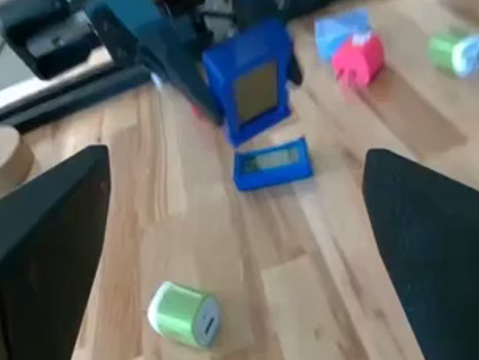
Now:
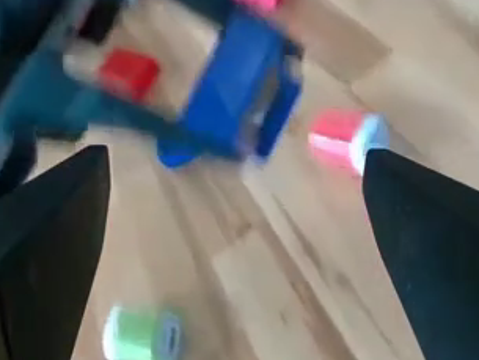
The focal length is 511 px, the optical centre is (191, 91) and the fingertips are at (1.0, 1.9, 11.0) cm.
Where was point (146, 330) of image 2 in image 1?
[189, 310]
